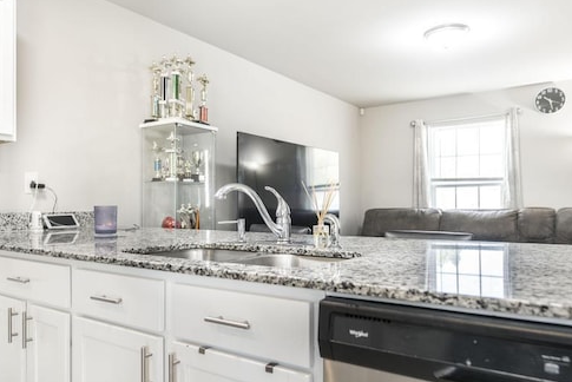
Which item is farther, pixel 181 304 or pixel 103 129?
pixel 103 129

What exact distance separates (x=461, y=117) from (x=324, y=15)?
3.20 meters

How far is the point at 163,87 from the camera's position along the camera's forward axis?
9.56 ft

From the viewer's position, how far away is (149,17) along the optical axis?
10.2 feet

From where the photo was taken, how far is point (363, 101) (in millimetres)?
5971

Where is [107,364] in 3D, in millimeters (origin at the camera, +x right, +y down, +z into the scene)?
(-558, 544, 1284)

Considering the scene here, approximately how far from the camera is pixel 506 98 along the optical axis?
5.31 m

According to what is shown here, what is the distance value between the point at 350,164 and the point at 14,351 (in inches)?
197

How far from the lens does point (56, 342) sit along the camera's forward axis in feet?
4.72

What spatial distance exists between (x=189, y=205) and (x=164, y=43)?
1.29m

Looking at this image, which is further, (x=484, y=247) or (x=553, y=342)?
(x=484, y=247)

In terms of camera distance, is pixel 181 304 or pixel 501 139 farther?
pixel 501 139

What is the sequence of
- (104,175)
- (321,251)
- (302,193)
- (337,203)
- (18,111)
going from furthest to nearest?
(337,203)
(302,193)
(104,175)
(18,111)
(321,251)

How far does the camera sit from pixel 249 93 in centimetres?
411

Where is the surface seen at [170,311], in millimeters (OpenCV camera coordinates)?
(-325, 340, 1160)

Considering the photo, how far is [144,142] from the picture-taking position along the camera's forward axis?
9.96ft

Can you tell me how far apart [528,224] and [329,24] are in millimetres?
3172

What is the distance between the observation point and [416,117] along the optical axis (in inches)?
234

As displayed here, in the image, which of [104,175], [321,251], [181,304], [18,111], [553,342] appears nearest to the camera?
[553,342]

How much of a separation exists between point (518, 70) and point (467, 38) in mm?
1285

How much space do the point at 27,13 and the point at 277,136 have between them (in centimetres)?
255

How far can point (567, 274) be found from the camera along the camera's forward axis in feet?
3.07

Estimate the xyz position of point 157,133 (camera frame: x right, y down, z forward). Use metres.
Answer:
(-0.95, -0.42, 3.08)
